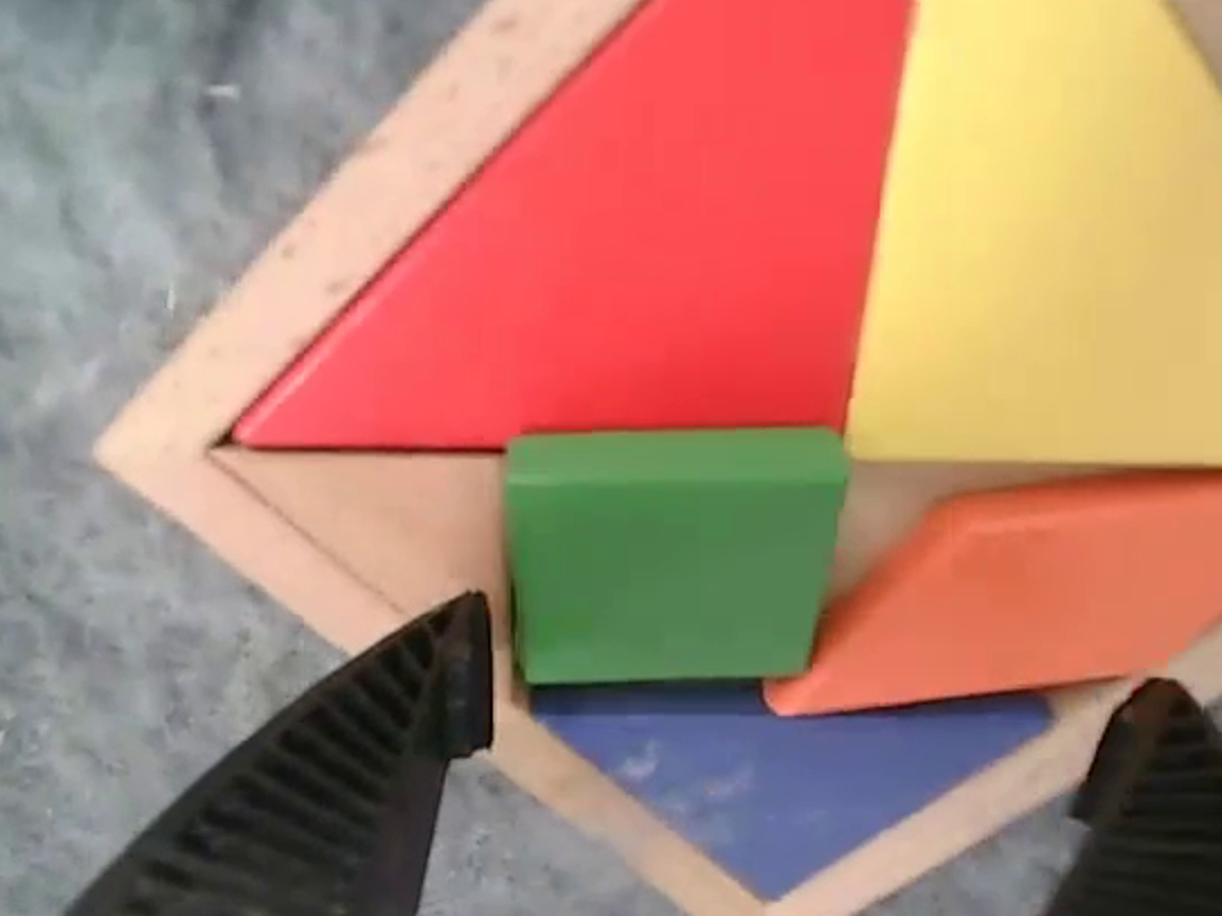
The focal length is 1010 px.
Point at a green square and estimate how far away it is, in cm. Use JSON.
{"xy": [674, 554], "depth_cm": 12.1}
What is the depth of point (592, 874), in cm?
15.8
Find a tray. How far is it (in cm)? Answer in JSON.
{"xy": [379, 181], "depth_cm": 10.9}
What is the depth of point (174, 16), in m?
0.106
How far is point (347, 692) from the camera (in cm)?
10.8
